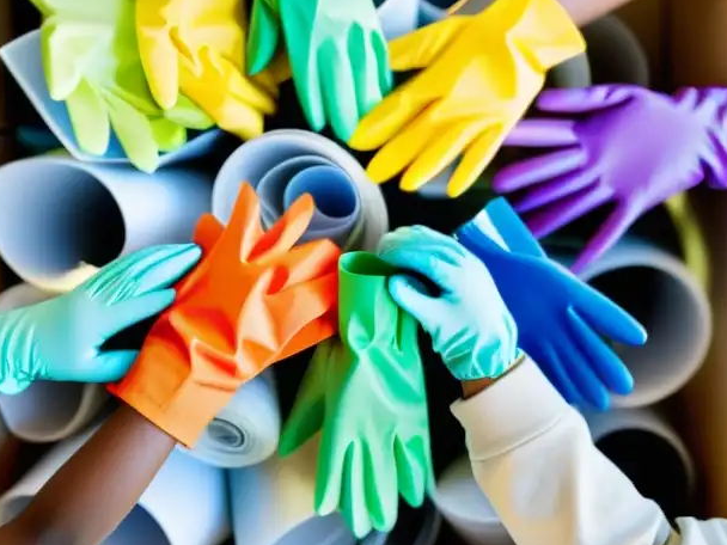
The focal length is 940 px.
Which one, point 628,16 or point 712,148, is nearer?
point 712,148

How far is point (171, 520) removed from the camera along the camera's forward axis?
2.26 feet

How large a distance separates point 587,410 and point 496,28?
11.7 inches

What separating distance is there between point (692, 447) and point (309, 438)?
0.32 metres

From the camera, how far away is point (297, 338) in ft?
1.98

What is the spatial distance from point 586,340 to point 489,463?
0.11m

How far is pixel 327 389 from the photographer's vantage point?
25.2 inches

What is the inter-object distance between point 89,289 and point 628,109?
39 cm

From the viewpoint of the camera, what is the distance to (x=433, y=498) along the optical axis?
2.37 ft

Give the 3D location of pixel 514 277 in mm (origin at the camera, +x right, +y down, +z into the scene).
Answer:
(103, 3, 641)

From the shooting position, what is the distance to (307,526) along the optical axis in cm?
73

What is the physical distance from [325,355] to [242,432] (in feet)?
0.28

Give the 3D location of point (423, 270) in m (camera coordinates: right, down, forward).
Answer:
(0.04, 0.00, 0.58)

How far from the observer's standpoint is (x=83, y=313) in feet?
1.98

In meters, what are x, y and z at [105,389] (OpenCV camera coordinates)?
(-0.19, 0.09, 0.71)

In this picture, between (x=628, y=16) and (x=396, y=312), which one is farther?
(x=628, y=16)

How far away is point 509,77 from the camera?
63 cm

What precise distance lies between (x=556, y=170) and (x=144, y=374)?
312 mm

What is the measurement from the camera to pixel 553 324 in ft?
2.16

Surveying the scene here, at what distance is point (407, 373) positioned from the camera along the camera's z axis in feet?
2.04
